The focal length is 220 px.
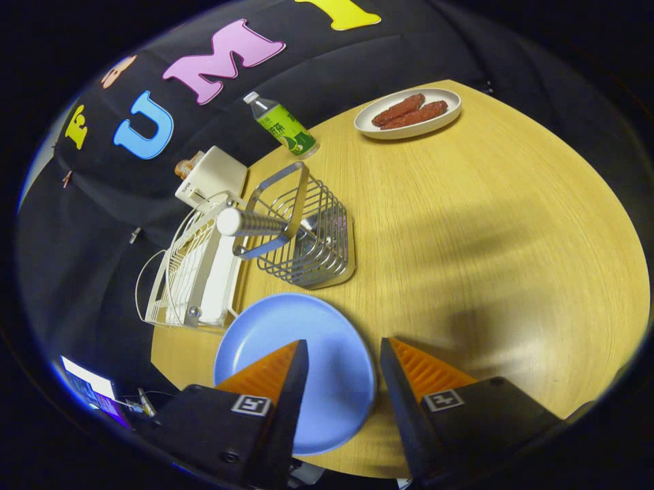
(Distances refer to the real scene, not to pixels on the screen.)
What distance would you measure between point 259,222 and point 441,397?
0.12 metres

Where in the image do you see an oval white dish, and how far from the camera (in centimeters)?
(409, 112), 29.4 centimeters

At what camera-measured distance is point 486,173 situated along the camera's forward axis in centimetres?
17.5

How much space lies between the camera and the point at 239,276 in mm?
323

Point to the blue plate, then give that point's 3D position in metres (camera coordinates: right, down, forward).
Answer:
(332, 372), at (0.003, 0.122, 0.158)

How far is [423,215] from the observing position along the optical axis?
19.9 cm

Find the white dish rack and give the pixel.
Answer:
(191,273)

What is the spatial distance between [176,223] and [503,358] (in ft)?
4.04

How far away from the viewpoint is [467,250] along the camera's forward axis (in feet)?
0.51

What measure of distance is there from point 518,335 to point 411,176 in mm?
216

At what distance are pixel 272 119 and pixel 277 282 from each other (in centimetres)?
33.4

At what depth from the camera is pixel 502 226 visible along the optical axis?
0.14 metres

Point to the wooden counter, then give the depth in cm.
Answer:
(481, 238), 15.1 cm

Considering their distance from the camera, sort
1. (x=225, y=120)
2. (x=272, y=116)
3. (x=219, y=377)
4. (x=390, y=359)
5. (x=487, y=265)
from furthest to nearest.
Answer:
(x=225, y=120) > (x=272, y=116) > (x=219, y=377) > (x=487, y=265) > (x=390, y=359)

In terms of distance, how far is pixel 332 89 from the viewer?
0.49 metres

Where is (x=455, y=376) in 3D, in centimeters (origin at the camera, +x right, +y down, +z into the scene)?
(6.0, 7.2, 7.5)

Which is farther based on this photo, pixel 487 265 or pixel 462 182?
pixel 462 182

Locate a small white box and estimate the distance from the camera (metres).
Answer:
(212, 175), 0.458 metres

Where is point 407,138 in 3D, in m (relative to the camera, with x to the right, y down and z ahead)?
(0.116, -0.184, 0.281)

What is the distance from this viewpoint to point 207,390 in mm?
63

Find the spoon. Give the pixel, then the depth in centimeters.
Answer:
(253, 222), 10.3 centimeters

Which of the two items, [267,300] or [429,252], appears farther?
[267,300]

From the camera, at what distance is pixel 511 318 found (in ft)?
0.34
